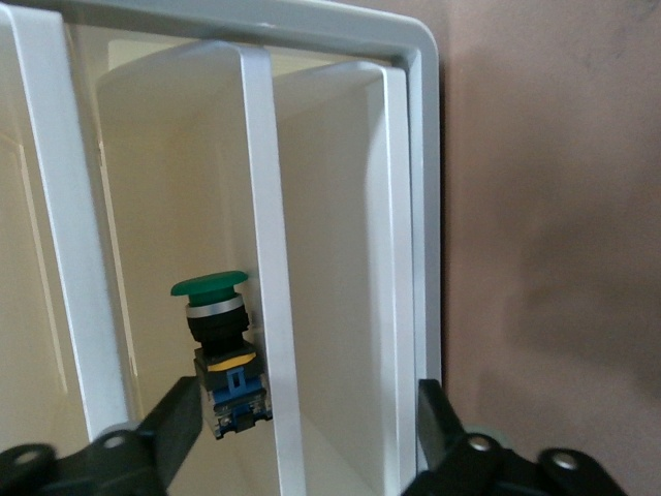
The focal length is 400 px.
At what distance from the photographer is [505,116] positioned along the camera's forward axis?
6.46 inches

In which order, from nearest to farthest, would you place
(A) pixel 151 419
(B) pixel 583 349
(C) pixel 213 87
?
(A) pixel 151 419 < (B) pixel 583 349 < (C) pixel 213 87

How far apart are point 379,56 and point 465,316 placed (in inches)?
5.12

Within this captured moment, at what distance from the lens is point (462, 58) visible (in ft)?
0.593

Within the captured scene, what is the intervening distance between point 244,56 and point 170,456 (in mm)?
142

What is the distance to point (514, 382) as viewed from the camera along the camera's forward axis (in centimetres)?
17.5

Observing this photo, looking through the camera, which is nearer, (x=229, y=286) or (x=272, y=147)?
(x=272, y=147)

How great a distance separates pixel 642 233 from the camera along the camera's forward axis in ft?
0.410

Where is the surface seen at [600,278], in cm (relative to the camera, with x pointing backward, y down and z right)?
(-13.8, 0.9, 9.3)

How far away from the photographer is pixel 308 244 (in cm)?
28.8

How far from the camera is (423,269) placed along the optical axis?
19.9cm

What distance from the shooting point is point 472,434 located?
112 mm

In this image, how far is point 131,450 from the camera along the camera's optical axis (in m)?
0.103

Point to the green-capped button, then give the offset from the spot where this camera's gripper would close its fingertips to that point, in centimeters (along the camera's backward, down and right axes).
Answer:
(218, 342), offset (-3.7, -1.7, -4.8)

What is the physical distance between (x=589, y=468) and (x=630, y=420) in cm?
5.6

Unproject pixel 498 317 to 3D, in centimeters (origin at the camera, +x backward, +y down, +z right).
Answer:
(-18.0, 2.9, 7.4)

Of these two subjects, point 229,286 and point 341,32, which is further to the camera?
point 229,286

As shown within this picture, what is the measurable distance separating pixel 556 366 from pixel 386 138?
0.122 metres
